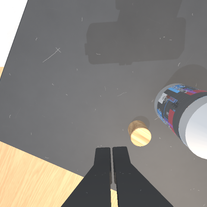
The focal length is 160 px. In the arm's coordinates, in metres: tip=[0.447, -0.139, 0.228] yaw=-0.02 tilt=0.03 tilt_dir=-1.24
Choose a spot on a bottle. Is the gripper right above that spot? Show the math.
Bottle: pixel (204, 121)
Going straight down, the gripper lands at: (107, 93)
Offset right in the picture ≈ 0.090 m
Offset up in the picture ≈ -0.009 m
Picture right, in the arm's axes = (cos(yaw), sin(yaw)) = (cos(-0.02), sin(-0.02)) = (1.000, -0.020)
Picture up, in the arm's axes = (-sin(yaw), cos(yaw)) = (0.020, 1.000)
Move = offset right × picture right + offset up × picture up = 0.090 × (1.000, -0.020) + (-0.009) × (0.020, 1.000) = (0.090, -0.011) m
Goal = tip + move = (0.447, -0.139) + (0.090, -0.011) = (0.537, -0.150) m
Length of the move = √(0.090² + (-0.011)²) = 0.091 m
Lined up (within 0.02 m)? 0.091 ≥ 0.02, so no
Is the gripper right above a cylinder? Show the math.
Cylinder: pixel (139, 133)
Going straight down, the gripper lands at: (107, 93)
Offset right in the picture ≈ 0.046 m
Offset up in the picture ≈ -0.060 m
Picture right, in the arm's axes = (cos(yaw), sin(yaw)) = (cos(-0.02), sin(-0.02)) = (1.000, -0.020)
Picture up, in the arm's axes = (-sin(yaw), cos(yaw)) = (0.020, 1.000)
Move = offset right × picture right + offset up × picture up = 0.046 × (1.000, -0.020) + (-0.060) × (0.020, 1.000) = (0.045, -0.061) m
Goal = tip + move = (0.447, -0.139) + (0.045, -0.061) = (0.492, -0.200) m
Length of the move = √(0.045² + (-0.061)²) = 0.076 m
Lined up (within 0.02 m)? 0.076 ≥ 0.02, so no
